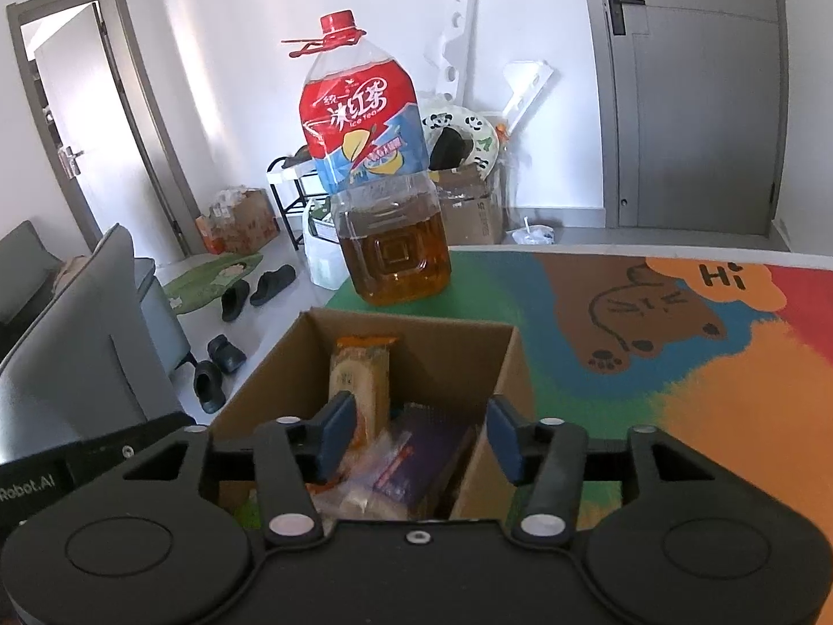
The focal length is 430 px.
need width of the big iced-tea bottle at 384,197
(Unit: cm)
10.1 centimeters wide.

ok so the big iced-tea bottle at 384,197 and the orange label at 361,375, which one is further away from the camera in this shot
Looks like the big iced-tea bottle.

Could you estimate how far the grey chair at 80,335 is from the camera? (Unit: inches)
Its depth is about 14.3 inches.

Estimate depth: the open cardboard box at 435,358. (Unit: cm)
27.6 centimeters from the camera.

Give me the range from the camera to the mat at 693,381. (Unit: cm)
About 29.0 centimeters from the camera.

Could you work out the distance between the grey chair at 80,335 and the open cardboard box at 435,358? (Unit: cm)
Looks like 39.3 centimeters.

